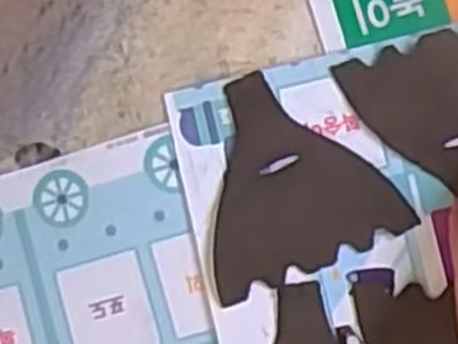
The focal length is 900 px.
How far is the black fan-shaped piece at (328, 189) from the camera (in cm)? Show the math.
Opposite edges: (244, 75), (244, 301)
True size ≈ 14.8 cm
Apparent size = 301 - 75 = 226 px
Distance = focal length · true size / apparent size = 900 · 14.8 / 226 = 58.9 cm
